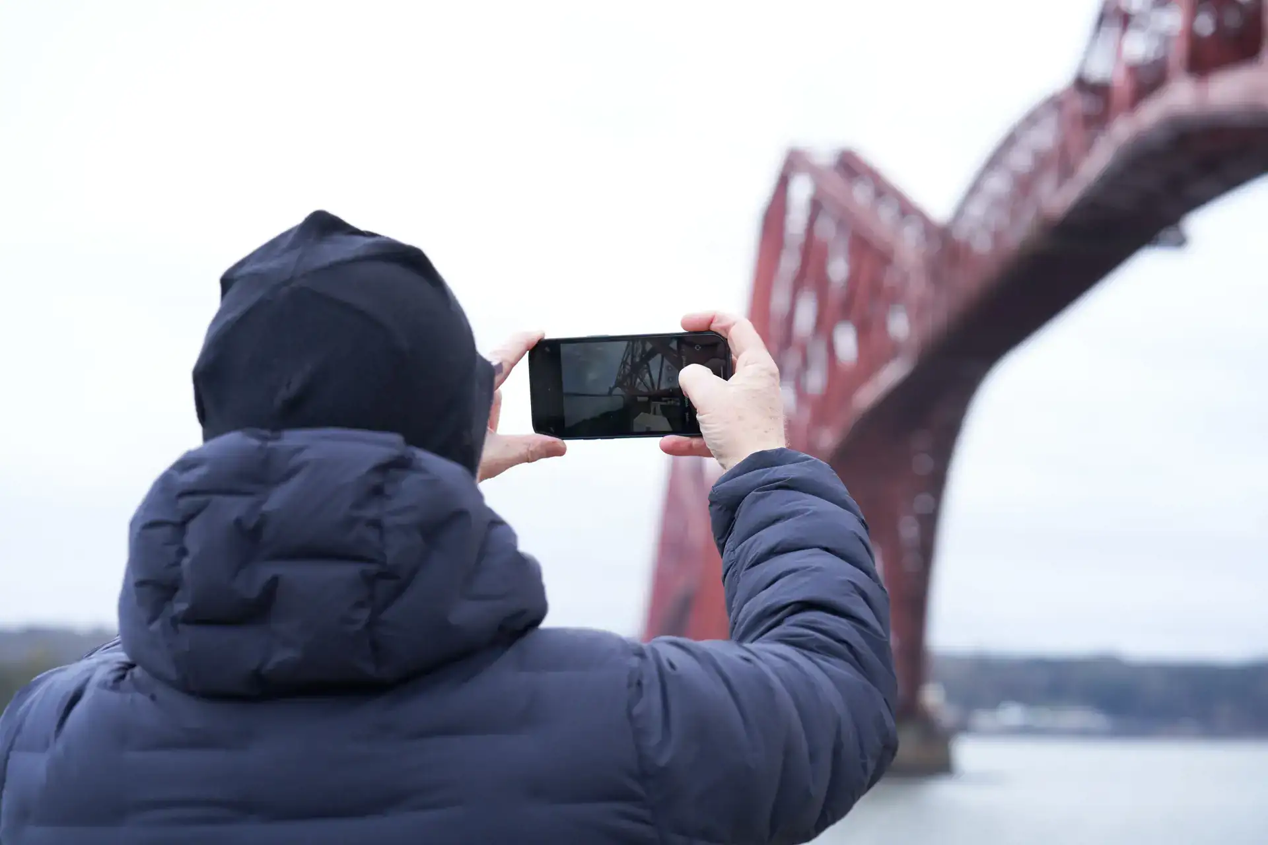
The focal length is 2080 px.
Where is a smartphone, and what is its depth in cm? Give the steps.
Location: (620, 383)
Edge pixels: (531, 395), (729, 368)
Size in pixels = √((729 − 531)² + (395 − 368)²) = 200 px
Real size ≈ 14.0 cm
Depth = focal length × real size ÷ size in pixels = 2080 × 14.0 ÷ 200 = 145.6 cm
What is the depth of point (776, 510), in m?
1.242
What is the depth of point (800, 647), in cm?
118.5
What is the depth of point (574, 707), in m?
1.127
